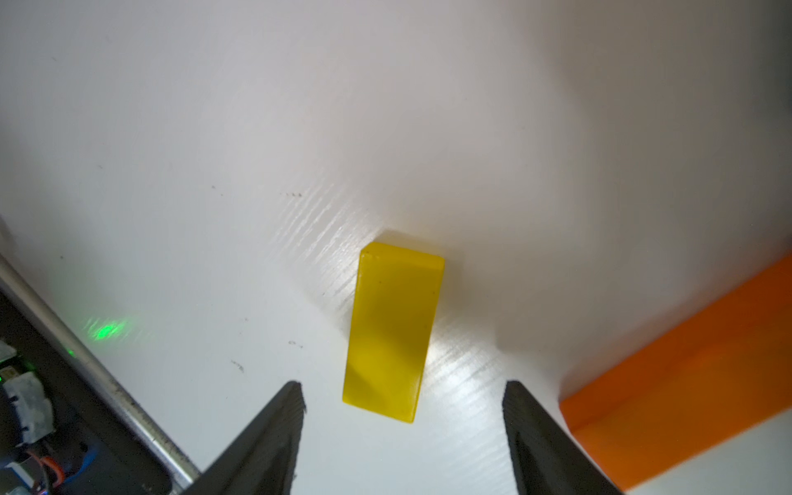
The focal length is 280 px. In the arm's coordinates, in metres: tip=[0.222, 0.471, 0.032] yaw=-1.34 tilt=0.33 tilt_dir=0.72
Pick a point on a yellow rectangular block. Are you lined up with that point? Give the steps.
Yellow rectangular block: pixel (392, 333)
Where the gripper would land: (401, 390)
Offset right in the image ≈ -0.004 m
Offset up in the image ≈ 0.021 m
Image right, in the arm's axes = (cos(yaw), sin(yaw)) = (cos(-1.34), sin(-1.34)) = (0.229, -0.973)
Image up, in the arm's axes = (-sin(yaw), cos(yaw)) = (0.973, 0.229)
Move = offset right * image right + offset up * image up = -0.004 * (0.229, -0.973) + 0.021 * (0.973, 0.229) = (0.020, 0.009) m
Goal = tip + move = (0.222, 0.471) + (0.020, 0.009) = (0.242, 0.480) m
Length of the move = sqrt(0.020^2 + 0.009^2) = 0.022 m
Lined up (within 0.02 m)? 0.022 >= 0.02, so no
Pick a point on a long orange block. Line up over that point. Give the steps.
Long orange block: pixel (684, 385)
Where the gripper would land: (401, 390)
Offset right in the image ≈ 0.090 m
Offset up in the image ≈ 0.011 m
Image right, in the arm's axes = (cos(yaw), sin(yaw)) = (cos(-1.34), sin(-1.34)) = (0.229, -0.973)
Image up, in the arm's axes = (-sin(yaw), cos(yaw)) = (0.973, 0.229)
Move = offset right * image right + offset up * image up = 0.090 * (0.229, -0.973) + 0.011 * (0.973, 0.229) = (0.031, -0.085) m
Goal = tip + move = (0.222, 0.471) + (0.031, -0.085) = (0.253, 0.386) m
Length of the move = sqrt(0.031^2 + (-0.085)^2) = 0.090 m
Already lined up (within 0.02 m)? 0.090 >= 0.02, so no
